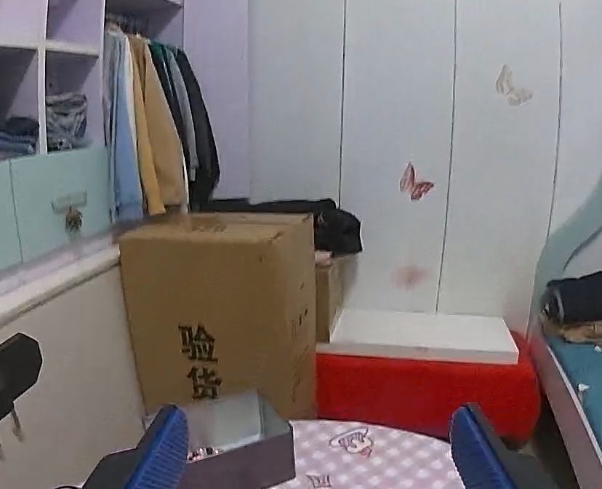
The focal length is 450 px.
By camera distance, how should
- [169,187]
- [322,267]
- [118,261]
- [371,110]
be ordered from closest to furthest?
[118,261]
[169,187]
[322,267]
[371,110]

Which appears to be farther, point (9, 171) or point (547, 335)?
point (547, 335)

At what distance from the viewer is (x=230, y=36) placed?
60.72 inches

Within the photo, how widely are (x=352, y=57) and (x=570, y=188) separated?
36.55 inches

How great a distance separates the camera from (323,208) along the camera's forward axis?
4.605 feet

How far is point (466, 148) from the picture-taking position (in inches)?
59.49

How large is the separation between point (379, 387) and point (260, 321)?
22.61 inches

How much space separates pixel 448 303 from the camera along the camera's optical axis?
1.654 metres

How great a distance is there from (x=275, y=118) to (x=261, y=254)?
823 mm

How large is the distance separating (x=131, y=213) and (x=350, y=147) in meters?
0.811

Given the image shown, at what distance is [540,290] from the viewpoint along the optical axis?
1517 millimetres

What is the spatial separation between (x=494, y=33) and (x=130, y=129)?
4.112ft

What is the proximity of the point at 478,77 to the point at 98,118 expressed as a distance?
125.1 centimetres

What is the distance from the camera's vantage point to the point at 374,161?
1.602 metres

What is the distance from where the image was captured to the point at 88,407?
98.5cm

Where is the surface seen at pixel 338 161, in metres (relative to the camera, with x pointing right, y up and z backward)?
(0.135, 0.307, -1.632)

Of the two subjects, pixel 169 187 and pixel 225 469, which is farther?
pixel 169 187

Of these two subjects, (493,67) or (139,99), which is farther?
(493,67)

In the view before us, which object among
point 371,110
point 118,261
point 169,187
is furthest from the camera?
point 371,110

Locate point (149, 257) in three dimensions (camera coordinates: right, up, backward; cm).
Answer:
(-37.6, -2.6, -107.3)

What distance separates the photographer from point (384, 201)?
1627 millimetres

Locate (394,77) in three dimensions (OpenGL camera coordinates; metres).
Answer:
(0.325, 0.604, -1.513)

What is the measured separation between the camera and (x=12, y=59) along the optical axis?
36.09 inches
